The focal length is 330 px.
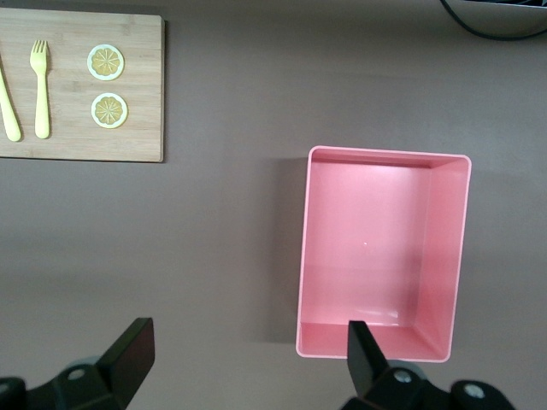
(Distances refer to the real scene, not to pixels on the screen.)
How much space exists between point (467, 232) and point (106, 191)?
25.63 inches

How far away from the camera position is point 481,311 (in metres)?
0.61

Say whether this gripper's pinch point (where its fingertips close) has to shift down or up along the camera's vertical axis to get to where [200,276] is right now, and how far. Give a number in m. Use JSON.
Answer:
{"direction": "down", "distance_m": 0.066}

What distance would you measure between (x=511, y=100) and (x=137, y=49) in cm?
65.1

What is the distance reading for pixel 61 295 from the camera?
1.942 feet

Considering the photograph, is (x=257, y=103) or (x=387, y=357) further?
(x=257, y=103)

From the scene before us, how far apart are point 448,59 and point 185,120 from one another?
46.9 centimetres

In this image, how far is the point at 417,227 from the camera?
0.60 metres

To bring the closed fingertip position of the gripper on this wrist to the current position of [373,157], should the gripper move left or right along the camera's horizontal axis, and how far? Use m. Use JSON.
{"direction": "right", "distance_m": 0.170}

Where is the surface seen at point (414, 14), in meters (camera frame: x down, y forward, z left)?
(-0.329, 0.562, -0.238)

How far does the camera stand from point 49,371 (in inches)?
23.77

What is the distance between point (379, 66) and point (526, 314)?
53.2cm

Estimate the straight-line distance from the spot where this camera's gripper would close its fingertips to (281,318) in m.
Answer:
0.47

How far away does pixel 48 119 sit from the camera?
1.798ft

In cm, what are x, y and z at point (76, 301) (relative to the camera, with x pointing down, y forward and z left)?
(17.2, 59.4, 36.1)

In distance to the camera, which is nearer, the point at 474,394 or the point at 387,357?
the point at 474,394

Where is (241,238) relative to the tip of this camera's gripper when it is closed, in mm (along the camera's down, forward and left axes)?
(-2, 427, 50)

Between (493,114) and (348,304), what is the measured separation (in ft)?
1.40

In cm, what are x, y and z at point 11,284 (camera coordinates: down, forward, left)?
(14.1, 58.8, 47.4)

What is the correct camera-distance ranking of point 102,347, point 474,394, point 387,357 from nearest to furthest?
point 474,394 < point 387,357 < point 102,347

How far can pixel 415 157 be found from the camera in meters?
0.52

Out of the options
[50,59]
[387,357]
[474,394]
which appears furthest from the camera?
[50,59]

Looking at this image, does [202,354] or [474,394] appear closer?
[474,394]

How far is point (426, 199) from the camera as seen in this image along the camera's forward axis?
1.941 ft

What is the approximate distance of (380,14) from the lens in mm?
561

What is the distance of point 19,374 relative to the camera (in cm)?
60.2

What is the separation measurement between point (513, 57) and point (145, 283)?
76.1cm
